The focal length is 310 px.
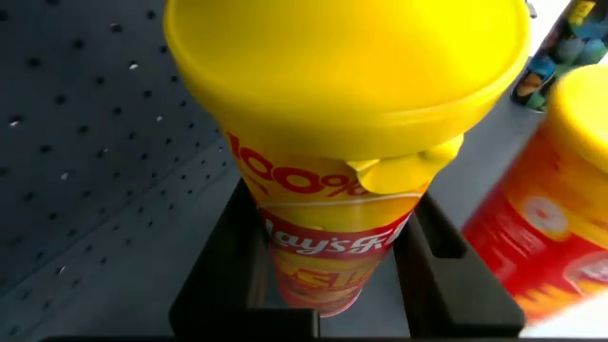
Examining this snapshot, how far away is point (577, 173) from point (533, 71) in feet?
1.281

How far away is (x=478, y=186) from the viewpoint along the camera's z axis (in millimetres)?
340

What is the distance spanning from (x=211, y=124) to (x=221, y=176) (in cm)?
6.9

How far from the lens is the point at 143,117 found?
263 mm

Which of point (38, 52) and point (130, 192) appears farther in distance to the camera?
point (130, 192)

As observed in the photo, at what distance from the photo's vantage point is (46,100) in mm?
205

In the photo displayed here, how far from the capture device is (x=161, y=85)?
0.862 ft

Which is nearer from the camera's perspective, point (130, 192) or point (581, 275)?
point (581, 275)

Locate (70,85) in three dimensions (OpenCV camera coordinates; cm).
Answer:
(-16.3, -6.4, 21.2)

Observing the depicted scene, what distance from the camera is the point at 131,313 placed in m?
0.264

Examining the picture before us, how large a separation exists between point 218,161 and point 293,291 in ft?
0.834

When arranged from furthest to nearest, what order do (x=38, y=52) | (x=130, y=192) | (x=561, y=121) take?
(x=130, y=192) → (x=38, y=52) → (x=561, y=121)

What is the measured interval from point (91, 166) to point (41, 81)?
0.237 ft

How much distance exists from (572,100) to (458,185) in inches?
10.04

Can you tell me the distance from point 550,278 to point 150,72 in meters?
0.293

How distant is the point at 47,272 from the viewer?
0.829 feet

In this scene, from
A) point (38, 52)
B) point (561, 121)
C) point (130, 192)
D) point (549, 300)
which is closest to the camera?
point (561, 121)

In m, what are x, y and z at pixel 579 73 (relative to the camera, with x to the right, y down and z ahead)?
(0.095, -0.036, 0.107)

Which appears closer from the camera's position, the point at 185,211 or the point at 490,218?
the point at 490,218

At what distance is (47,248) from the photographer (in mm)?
245

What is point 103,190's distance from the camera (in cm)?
26.2

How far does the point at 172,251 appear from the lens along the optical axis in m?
0.304

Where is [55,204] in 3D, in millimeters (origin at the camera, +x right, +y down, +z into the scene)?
(-194, 21, 237)
